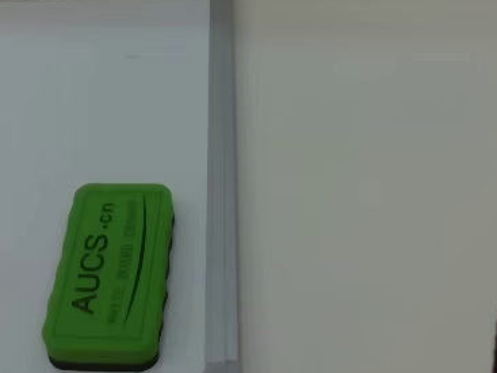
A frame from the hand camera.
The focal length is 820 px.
Compared with the fingertips, the eraser at (111,271) sits off to the side by 1.3 inches to the left.
To be level with the eraser at (111,271), the gripper must still advance 10.4 inches.
